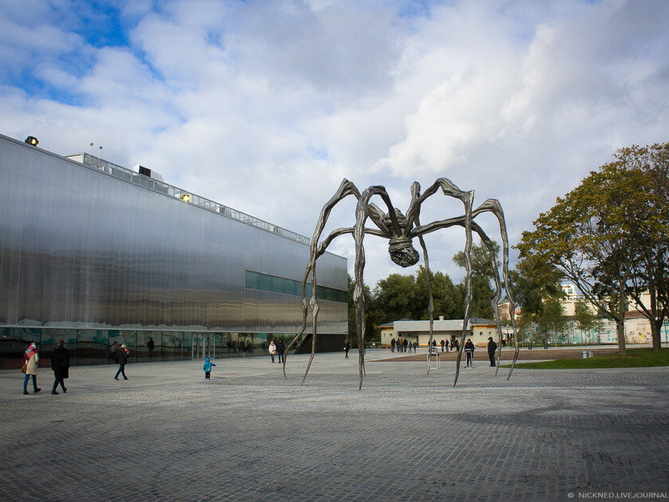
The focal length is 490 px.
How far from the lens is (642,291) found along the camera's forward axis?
28265mm

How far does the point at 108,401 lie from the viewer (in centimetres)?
1243

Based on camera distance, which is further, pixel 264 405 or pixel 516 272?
pixel 516 272

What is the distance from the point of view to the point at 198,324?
3612 cm

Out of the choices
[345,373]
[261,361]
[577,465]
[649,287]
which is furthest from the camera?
[261,361]

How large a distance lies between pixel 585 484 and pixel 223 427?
5.67 meters

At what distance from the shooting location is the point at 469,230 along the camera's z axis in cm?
1041

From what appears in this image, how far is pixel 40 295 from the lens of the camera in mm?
24812

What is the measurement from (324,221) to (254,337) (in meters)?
33.7

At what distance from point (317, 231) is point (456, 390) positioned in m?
5.90

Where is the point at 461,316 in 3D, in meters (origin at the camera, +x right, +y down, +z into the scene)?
(19.21, 9.82, 74.03)

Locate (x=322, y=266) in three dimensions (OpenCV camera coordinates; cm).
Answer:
(-134, 175, 5408)

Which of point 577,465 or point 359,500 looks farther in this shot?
point 577,465

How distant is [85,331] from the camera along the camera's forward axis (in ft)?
91.7

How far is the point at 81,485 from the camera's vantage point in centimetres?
505

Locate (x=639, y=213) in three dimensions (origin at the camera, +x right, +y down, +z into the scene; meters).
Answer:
(15.90, -1.94, 25.48)

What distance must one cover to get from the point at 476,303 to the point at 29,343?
60649 mm

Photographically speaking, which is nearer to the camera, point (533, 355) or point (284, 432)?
point (284, 432)

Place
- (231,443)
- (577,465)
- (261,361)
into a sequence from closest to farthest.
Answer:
(577,465) < (231,443) < (261,361)

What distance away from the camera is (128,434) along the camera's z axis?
25.6 feet

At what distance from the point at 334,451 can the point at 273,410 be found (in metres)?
4.19

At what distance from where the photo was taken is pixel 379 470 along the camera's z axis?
17.4ft

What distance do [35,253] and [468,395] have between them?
22411mm
